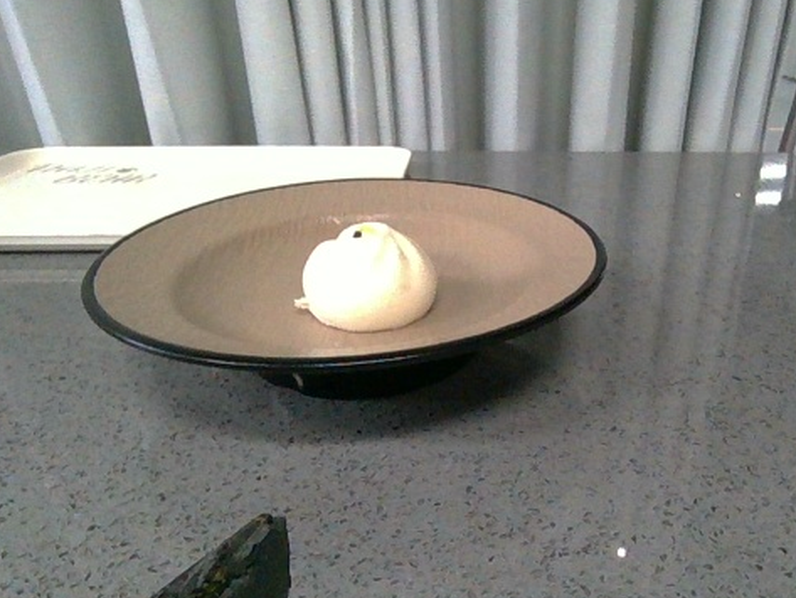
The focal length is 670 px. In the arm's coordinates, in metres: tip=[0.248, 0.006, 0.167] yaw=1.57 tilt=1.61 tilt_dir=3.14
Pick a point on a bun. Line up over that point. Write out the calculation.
Bun: pixel (369, 277)
Spot straight below the gripper: below the picture
Gap right in the picture ~ -0.058 m
Gap up in the picture ~ 0.179 m
Picture right, in the arm's axes = (cos(yaw), sin(yaw)) = (cos(1.57), sin(1.57)) = (0.001, 1.000)
Picture up, in the arm's axes = (-sin(yaw), cos(yaw)) = (-1.000, 0.001)
Move = gap right * picture right + gap up * picture up = -0.058 * (0.001, 1.000) + 0.179 * (-1.000, 0.001) = (-0.179, -0.058) m
Target = tip + move = (0.248, 0.006) + (-0.179, -0.058) = (0.069, -0.052) m
Distance to move = sqrt((-0.179)**2 + (-0.058)**2) = 0.188 m
Lined up to begin with (within 0.02 m)? 0.188 >= 0.02, so no
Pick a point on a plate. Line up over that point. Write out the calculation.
Plate: pixel (174, 277)
Spot straight below the gripper: below the picture
Gap right in the picture ~ -0.153 m
Gap up in the picture ~ 0.210 m
Picture right, in the arm's axes = (cos(yaw), sin(yaw)) = (cos(1.57), sin(1.57)) = (0.001, 1.000)
Picture up, in the arm's axes = (-sin(yaw), cos(yaw)) = (-1.000, 0.001)
Move = gap right * picture right + gap up * picture up = -0.153 * (0.001, 1.000) + 0.210 * (-1.000, 0.001) = (-0.210, -0.153) m
Target = tip + move = (0.248, 0.006) + (-0.210, -0.153) = (0.038, -0.147) m
Distance to move = sqrt((-0.210)**2 + (-0.153)**2) = 0.260 m
Lined up to begin with (within 0.02 m)? 0.260 >= 0.02, so no
